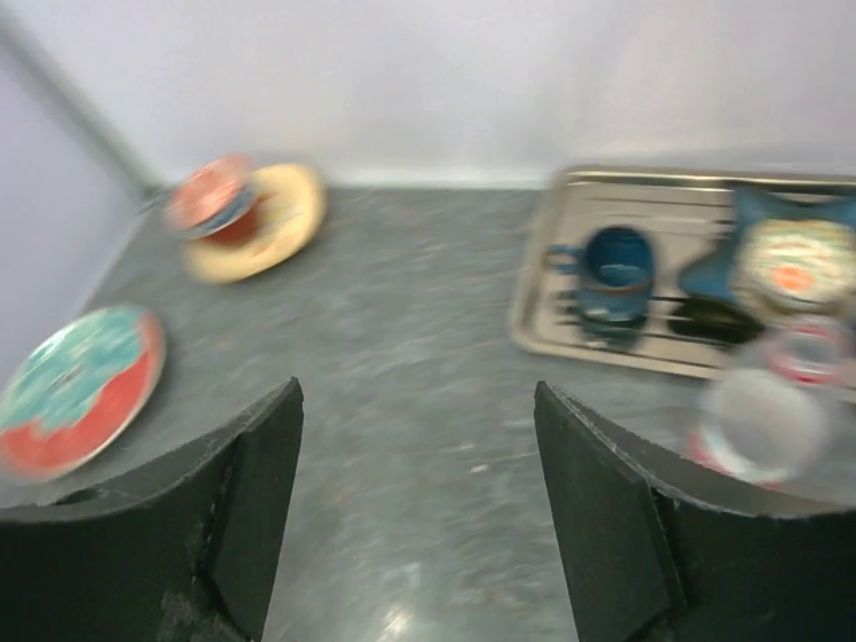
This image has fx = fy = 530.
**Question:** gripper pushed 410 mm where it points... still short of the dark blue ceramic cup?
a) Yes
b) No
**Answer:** b) No

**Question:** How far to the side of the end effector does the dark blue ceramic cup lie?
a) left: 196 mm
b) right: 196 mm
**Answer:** b) right: 196 mm

